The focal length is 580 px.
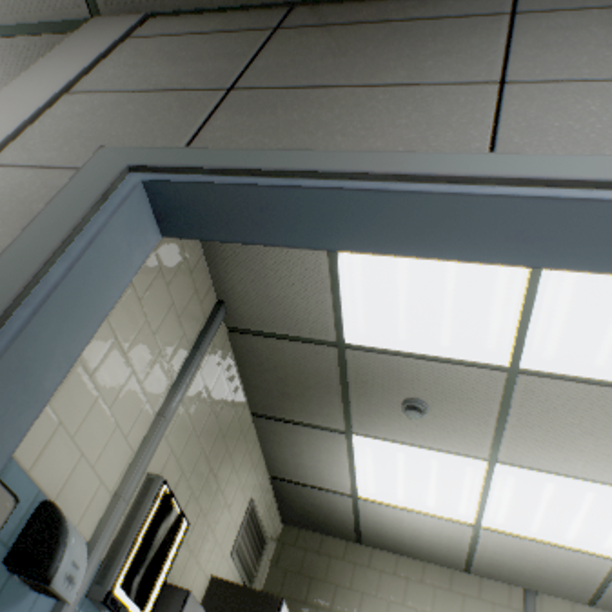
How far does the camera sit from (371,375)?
3.87m

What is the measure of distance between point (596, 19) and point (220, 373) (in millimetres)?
2848

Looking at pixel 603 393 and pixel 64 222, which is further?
pixel 603 393

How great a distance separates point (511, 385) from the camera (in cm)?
360

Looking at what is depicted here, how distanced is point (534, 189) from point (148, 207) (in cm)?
97

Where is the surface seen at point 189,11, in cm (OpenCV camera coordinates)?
(-51, -126, 249)

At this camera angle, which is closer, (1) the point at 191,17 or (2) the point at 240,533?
(1) the point at 191,17

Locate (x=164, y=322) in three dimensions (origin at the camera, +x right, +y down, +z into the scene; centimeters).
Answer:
(-79, 9, 311)

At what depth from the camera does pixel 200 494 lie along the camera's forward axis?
3865 mm

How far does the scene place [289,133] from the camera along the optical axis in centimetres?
165

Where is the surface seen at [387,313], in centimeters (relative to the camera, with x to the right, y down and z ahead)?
(45, 5, 343)

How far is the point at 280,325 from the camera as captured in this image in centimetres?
377

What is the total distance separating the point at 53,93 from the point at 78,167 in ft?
1.87

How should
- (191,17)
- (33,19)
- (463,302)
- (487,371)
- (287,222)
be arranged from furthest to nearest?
1. (487,371)
2. (463,302)
3. (33,19)
4. (191,17)
5. (287,222)

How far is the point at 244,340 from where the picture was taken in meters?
3.99

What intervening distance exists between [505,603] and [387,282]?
3740 mm

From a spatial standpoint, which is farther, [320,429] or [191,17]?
[320,429]

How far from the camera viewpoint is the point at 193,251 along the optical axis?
132 inches

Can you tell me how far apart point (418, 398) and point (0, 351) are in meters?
3.12

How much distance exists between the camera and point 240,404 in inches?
173

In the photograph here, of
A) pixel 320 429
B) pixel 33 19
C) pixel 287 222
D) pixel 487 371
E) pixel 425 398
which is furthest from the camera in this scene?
pixel 320 429

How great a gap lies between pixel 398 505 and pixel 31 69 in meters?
4.27

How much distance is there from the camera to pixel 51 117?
195 cm
